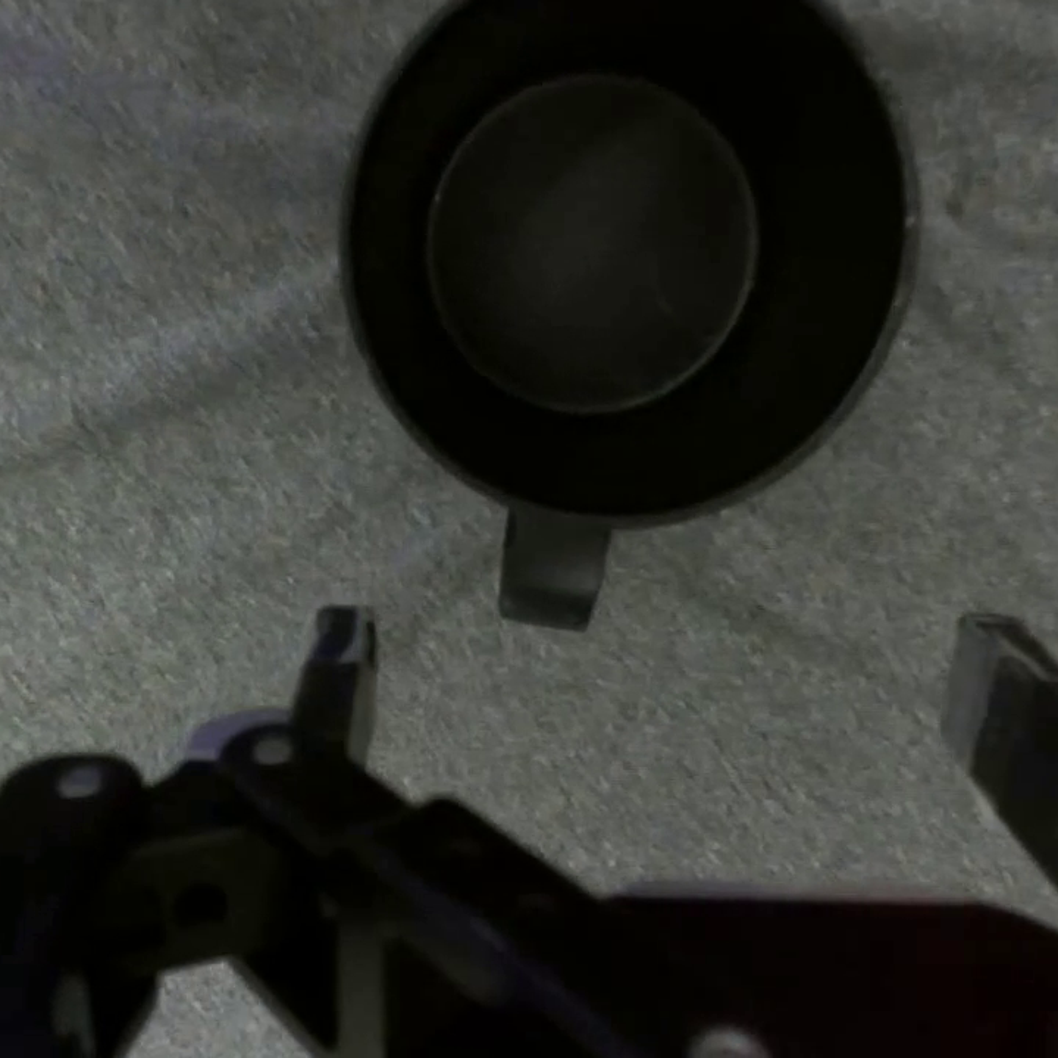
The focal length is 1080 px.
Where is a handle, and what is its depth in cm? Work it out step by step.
Pixel: (553, 570)
Opposite edges: (502, 560), (605, 578)
Apparent span = √((605 − 502)² + (578 − 560)²) = 105 px
Physical span ≈ 1.7 cm
Depth = focal length × physical span ÷ apparent span = 1080 × 1.7 ÷ 105 = 17.5 cm
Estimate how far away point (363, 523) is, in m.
0.269
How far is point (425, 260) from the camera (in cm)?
21.9
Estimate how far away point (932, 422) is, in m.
0.254
